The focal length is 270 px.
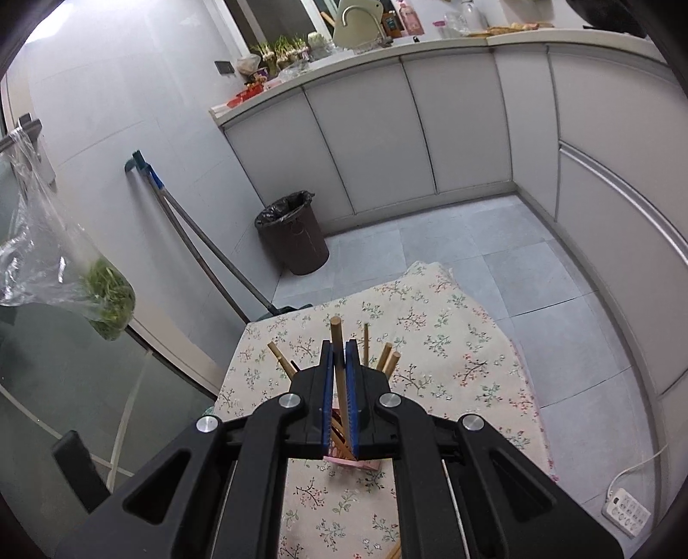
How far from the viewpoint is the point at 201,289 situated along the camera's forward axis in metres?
0.756

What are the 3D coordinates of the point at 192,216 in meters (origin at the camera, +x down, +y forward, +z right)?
(-0.227, 0.764, -0.488)

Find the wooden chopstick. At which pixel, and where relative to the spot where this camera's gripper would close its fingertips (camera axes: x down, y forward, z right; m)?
(337,344), offset (-0.010, -0.013, -0.002)

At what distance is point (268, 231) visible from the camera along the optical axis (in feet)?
3.431

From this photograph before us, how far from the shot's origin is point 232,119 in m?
0.929

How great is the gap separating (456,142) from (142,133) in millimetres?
1195

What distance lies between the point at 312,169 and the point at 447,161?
1.992 feet

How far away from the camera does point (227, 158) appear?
0.994m

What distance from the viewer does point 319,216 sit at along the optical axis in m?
1.275

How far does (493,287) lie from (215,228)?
3.261ft

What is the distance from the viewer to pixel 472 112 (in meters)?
0.836

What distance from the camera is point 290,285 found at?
1.188 meters

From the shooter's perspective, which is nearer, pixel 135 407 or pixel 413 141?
pixel 135 407

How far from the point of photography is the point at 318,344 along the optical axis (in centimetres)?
52.8

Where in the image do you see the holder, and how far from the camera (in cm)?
[350,464], 25.7 cm

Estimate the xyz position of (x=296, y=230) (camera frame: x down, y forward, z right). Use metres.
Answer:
(-0.216, 1.045, -0.172)

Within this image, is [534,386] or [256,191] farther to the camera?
[256,191]

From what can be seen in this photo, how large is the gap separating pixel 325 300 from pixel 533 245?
865 millimetres

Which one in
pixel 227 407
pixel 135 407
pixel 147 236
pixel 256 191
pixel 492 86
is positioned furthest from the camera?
pixel 256 191
